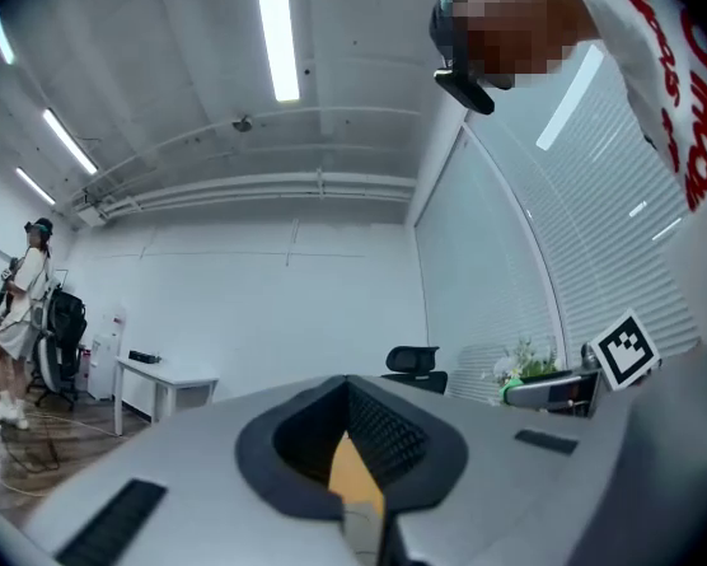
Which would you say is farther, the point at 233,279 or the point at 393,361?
the point at 233,279

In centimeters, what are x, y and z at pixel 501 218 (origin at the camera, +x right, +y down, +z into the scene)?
(67.5, -29.3, 73.2)

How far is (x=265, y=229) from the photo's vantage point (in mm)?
2103

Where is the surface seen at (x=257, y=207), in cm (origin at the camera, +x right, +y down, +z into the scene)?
(-124.5, -98.7, 223.8)

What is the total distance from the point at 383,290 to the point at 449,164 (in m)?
1.227

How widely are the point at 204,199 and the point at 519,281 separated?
285.8 cm

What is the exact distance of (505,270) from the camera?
72.2 cm

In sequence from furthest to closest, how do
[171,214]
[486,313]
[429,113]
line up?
[171,214]
[429,113]
[486,313]

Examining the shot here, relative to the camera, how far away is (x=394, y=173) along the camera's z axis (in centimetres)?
241.9

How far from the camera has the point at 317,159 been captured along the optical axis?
226.0 cm

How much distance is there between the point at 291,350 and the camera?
161.3cm

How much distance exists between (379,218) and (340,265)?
2.662 ft

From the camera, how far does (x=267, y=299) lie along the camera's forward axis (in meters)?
1.773

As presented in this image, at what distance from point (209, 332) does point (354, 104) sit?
8.142 ft

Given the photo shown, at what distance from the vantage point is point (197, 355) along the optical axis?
58.47 inches

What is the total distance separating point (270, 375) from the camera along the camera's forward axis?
150.7 cm

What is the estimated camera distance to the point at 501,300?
740 millimetres

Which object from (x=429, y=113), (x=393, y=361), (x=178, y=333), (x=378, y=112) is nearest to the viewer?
(x=393, y=361)

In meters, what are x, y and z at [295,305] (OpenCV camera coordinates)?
(-0.551, 0.220, 1.771)

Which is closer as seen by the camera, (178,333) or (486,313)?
(486,313)

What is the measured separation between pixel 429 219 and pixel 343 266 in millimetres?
935

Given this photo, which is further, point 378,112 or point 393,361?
point 378,112

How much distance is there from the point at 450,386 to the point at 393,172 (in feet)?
8.359
